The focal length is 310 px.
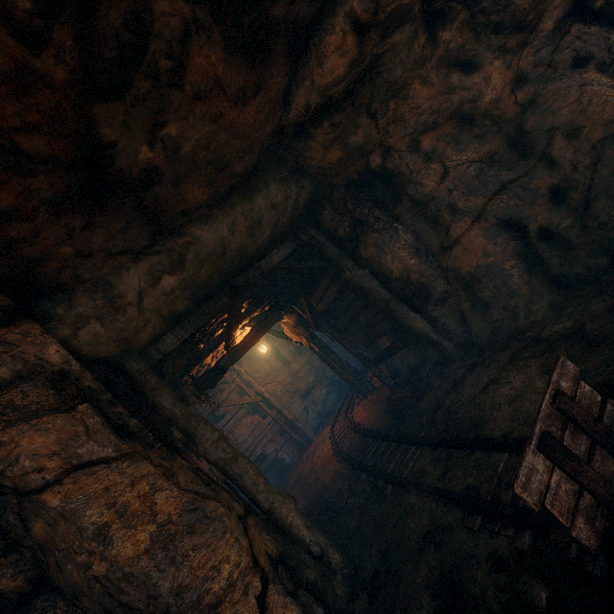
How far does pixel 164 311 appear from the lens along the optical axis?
486 cm

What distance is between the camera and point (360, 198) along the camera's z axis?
21.2 feet

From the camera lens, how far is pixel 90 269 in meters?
3.80

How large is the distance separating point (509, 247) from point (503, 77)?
9.06 ft

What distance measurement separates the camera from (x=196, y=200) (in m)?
4.39

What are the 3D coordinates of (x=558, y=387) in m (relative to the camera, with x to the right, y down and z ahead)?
(1.88, 0.60, 2.29)

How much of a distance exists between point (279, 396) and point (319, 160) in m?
10.8

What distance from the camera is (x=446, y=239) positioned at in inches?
232

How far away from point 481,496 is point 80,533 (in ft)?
13.3

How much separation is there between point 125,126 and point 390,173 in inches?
190

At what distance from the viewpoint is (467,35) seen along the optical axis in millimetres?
4820

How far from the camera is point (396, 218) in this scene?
21.3 ft

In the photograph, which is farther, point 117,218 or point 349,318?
point 349,318

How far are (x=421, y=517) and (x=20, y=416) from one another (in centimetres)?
457

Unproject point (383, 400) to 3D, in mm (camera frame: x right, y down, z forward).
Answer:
(2003, 2457, 8062)

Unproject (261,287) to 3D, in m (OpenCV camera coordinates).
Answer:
(-1.20, -0.52, 8.10)

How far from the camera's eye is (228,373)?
12914 mm

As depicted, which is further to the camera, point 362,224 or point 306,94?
point 362,224

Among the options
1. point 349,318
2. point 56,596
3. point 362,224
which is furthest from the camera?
point 349,318

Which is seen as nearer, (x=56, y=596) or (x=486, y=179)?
(x=56, y=596)

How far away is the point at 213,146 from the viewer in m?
3.72

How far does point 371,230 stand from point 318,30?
10.8 ft

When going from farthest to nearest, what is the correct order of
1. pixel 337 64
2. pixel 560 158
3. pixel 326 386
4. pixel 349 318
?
pixel 326 386 → pixel 349 318 → pixel 560 158 → pixel 337 64
